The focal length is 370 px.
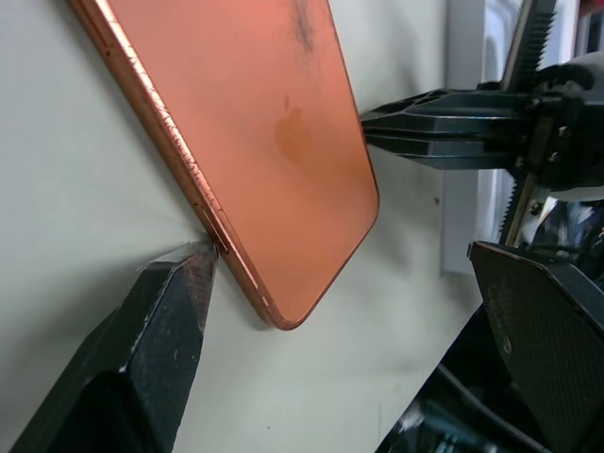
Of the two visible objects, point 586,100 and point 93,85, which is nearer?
point 93,85

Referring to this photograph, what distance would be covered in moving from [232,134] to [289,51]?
0.111 ft

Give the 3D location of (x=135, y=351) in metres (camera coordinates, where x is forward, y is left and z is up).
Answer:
(0.057, 0.026, -0.019)

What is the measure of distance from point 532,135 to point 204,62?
0.132m

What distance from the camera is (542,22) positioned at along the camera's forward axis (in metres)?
0.149

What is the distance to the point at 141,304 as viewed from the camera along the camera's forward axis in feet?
0.210

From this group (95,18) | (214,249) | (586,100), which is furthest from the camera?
(586,100)

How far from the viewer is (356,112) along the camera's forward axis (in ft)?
0.455

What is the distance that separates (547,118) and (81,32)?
0.156 meters

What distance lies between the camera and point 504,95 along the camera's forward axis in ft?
0.476

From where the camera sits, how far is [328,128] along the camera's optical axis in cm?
12.6

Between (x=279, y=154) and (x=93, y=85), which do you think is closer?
(x=93, y=85)

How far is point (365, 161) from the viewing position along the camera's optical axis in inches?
5.76

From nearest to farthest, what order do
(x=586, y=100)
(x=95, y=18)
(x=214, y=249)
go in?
(x=95, y=18), (x=214, y=249), (x=586, y=100)

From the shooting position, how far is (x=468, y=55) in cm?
21.6

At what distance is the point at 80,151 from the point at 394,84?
0.141m

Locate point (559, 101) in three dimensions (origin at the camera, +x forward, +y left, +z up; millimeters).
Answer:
(140, -98, 49)

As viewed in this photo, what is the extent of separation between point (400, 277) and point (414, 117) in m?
0.094

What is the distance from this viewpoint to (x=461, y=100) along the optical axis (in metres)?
0.140

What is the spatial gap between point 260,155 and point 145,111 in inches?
1.27

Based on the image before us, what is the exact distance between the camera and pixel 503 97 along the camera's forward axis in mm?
145

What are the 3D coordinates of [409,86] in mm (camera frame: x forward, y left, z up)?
(186, -53, 72)
